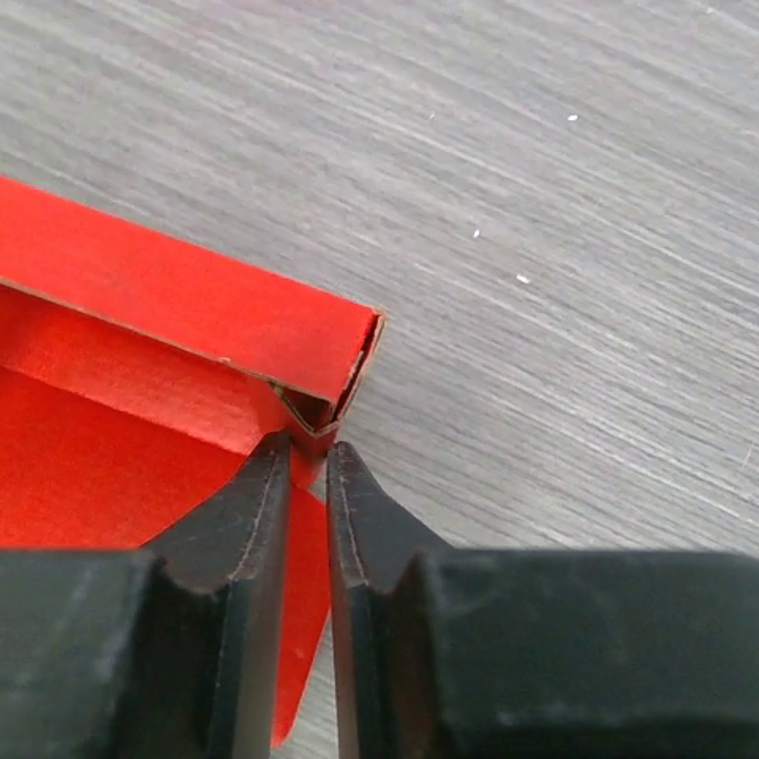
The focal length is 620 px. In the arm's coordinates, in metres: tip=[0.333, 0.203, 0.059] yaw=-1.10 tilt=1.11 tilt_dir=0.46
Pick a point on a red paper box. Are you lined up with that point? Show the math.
Red paper box: pixel (109, 364)
Where the gripper would land, going straight down: (305, 453)
Gap right in the picture: about -0.055 m
Gap up in the picture: about 0.026 m
Picture right, in the arm's axes = (cos(yaw), sin(yaw)) = (cos(-1.10), sin(-1.10)) = (0.454, -0.891)
Picture up, in the arm's axes = (-sin(yaw), cos(yaw)) = (0.891, 0.454)
Move = gap right * picture right + gap up * picture up = -0.055 * (0.454, -0.891) + 0.026 * (0.891, 0.454) = (-0.002, 0.061) m
Goal = tip + move = (0.333, 0.203) + (-0.002, 0.061) = (0.331, 0.264) m
Length of the move = sqrt((-0.002)^2 + 0.061^2) = 0.061 m
Lined up (within 0.02 m)? 0.061 >= 0.02, so no
